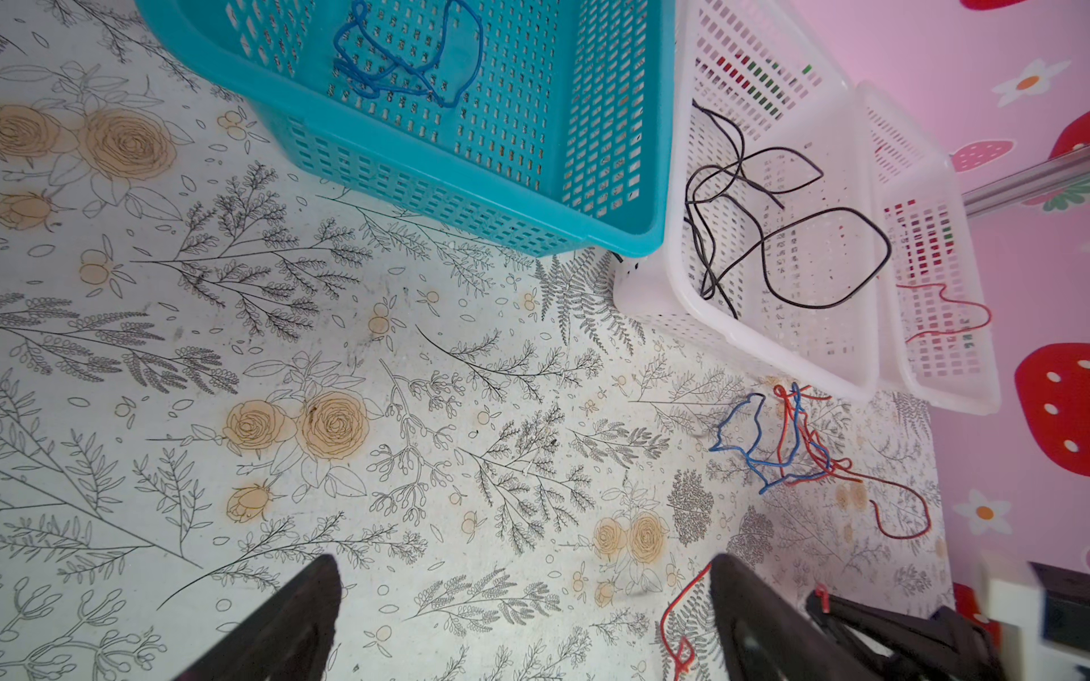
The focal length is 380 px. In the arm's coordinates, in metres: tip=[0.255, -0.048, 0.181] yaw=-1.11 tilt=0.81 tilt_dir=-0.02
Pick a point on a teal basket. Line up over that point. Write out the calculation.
Teal basket: at (539, 166)
Where the gripper would land: (408, 503)
Error right in the picture ≈ 0.093 m
Error up in the picture ≈ 0.257 m
Picture right, in the arm's axes = (cos(yaw), sin(yaw)) = (cos(-1.11), sin(-1.11)) = (0.445, -0.896)
Picture up, in the arm's axes = (-sin(yaw), cos(yaw)) = (0.896, 0.445)
Move = error right × picture right + error up × picture up = 0.093 × (0.445, -0.896) + 0.257 × (0.896, 0.445) = (0.272, 0.031) m
Target = tip + move = (0.255, -0.048) + (0.272, 0.031) = (0.527, -0.017) m
Length of the move = √(0.272² + 0.031²) = 0.274 m
Lined up already (within 0.02 m)? 0.274 ≥ 0.02, so no
